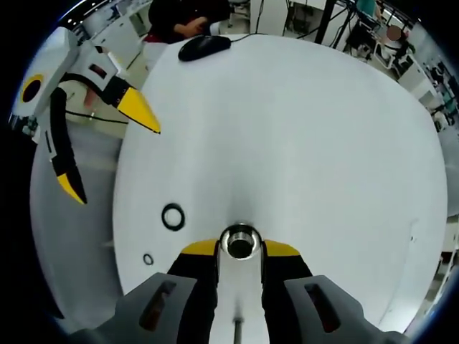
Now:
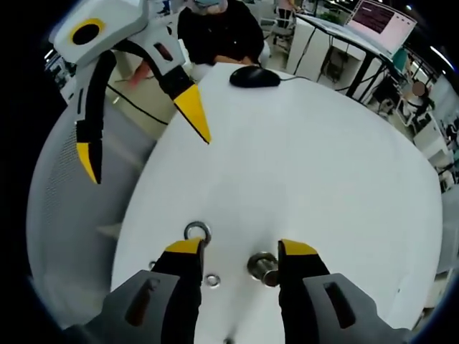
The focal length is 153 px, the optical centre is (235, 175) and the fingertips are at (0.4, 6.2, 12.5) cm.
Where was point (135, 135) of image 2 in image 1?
[102, 143]
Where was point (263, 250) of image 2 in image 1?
[243, 220]
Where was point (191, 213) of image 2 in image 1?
[165, 197]
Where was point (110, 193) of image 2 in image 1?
[96, 205]
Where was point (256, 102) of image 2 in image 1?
[209, 69]
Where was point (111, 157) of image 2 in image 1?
[89, 174]
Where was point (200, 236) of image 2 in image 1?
[177, 218]
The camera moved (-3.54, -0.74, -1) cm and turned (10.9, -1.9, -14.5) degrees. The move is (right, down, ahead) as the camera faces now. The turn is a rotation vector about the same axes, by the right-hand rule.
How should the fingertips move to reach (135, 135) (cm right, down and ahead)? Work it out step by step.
In image 1: (102, 143)
Lens distortion: too large to triangulate
Depth by eye ≈ 20.2 cm
Right of the camera ≈ -16.2 cm
Down from the camera ≈ -6.4 cm
Offset = (right, down, depth) − fingertips = (-16.2, -6.4, 20.2) − (0.4, 6.2, 12.5) = (-16.6, -12.6, 7.7) cm
Between the fingers? no
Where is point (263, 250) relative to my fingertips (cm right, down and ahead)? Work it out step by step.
In image 1: (243, 220)
Lens distortion: too large to triangulate
Depth by eye ≈ 16.8 cm
Right of the camera ≈ 3.5 cm
Down from the camera ≈ 9.2 cm
Offset = (right, down, depth) − fingertips = (3.5, 9.2, 16.8) − (0.4, 6.2, 12.5) = (3.1, 3.0, 4.3) cm
Between the fingers? no
